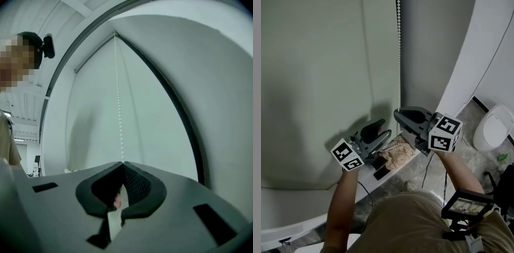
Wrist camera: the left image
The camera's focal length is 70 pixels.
> Work out how far pixel <53, 117> is from the camera's viewpoint. Measure in cm.
49.3 cm
> Is it the case that pixel <53, 128> is closer to the camera than pixel <60, 81>? Return a boolean.
true
> Please compare pixel <57, 139> and pixel <76, 74> and say which is nearer to the camera.
pixel <57, 139>
> Measure the straight-line distance from pixel <86, 64> to pixel <53, 128>. Measure in cm.
84.6 cm
> Determine the distance from pixel <76, 74> to pixel <53, 117>. Measure in cm.
74.6 cm
> Need depth of pixel <86, 64> from the camera. Measure in cm.
70.1 cm
> Distance of pixel <88, 60> from the lens in cm?
70.8 cm
> How far would I have to move to get from pixel <57, 139> to pixel <60, 81> in a straight line in cm?
67.4 cm
